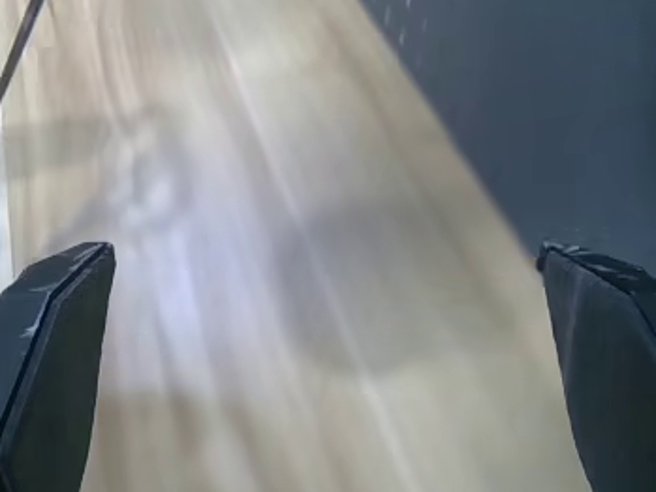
depth to the surface at <249, 230> - 14.4 in
camera-to-surface at <78, 352> distance - 4.1 in
the surface at <391, 325> depth estimate - 13.2 in
the surface at <546, 124> observed depth - 13.1 in
the surface at <373, 237> camera range - 14.6 in
the surface at <373, 237>–the surface at <435, 359> distance - 2.9 in
the surface at <224, 233> camera distance - 14.3 in
